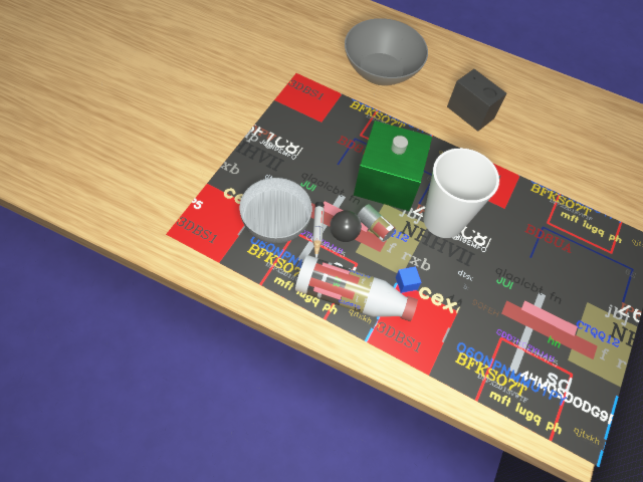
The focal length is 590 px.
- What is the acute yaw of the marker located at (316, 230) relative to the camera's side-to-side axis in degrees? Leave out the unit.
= 87
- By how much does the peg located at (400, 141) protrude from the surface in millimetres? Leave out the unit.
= 14
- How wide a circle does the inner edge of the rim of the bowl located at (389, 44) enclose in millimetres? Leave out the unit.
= 130
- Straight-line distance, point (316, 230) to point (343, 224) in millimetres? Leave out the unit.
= 43
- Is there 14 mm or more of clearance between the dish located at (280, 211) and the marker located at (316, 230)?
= No.
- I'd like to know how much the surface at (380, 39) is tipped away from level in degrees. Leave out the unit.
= 53
